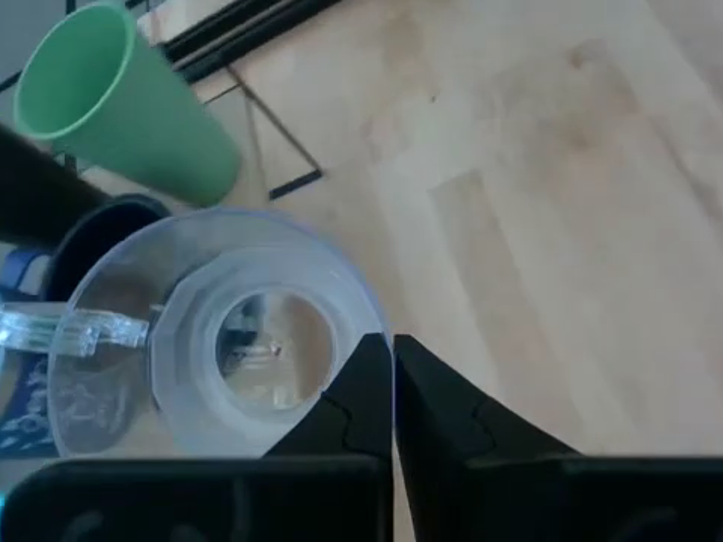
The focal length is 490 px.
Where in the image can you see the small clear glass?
[238,354]

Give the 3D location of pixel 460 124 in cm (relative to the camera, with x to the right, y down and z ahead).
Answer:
(9.4, -14.1, 47.1)

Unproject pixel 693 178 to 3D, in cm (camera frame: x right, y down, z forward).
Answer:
(25.6, -7.1, 38.2)

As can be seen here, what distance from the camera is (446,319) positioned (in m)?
0.417

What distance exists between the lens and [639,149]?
40.3 cm

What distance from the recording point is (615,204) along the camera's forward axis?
397mm

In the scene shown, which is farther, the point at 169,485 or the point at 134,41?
the point at 134,41

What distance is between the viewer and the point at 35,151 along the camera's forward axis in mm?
309

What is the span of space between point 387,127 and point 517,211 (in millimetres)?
163

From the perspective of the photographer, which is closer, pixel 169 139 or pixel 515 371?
pixel 169 139

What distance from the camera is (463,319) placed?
0.412m

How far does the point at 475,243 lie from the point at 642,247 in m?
0.127

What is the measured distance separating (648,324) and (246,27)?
0.549 metres

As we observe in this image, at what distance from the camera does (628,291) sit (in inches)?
14.71

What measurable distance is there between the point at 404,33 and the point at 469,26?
70 mm

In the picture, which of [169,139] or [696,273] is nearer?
[169,139]

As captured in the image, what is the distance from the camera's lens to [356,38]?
0.552 m

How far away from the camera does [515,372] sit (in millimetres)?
385
